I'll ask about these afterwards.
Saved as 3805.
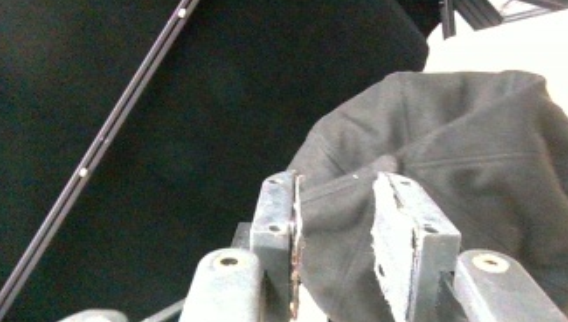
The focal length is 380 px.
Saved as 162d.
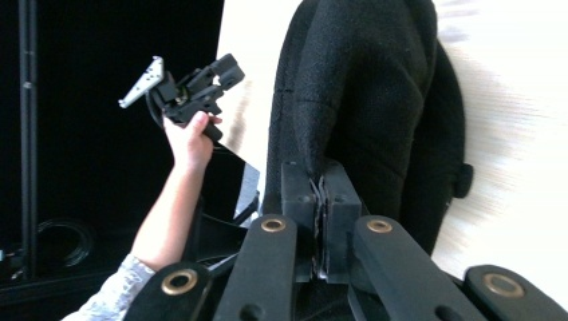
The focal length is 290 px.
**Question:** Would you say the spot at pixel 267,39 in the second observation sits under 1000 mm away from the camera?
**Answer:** Yes.

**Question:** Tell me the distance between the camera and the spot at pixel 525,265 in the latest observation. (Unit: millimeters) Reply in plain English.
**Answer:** Roughly 182 mm from the viewpoint.

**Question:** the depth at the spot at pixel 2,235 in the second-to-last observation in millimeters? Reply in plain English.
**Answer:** It's 1008 mm away.

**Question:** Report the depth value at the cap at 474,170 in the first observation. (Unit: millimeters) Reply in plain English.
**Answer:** That's 215 mm.

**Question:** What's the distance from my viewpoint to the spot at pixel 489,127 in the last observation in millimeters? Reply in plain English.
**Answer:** About 202 mm from the camera.

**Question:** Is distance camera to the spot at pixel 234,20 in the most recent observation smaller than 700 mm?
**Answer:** Yes.

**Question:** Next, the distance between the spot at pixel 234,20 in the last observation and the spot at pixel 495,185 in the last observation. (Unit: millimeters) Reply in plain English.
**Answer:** 542 mm or so.

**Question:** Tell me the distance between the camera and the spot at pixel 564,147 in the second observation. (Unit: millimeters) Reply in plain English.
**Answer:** Close to 170 mm.

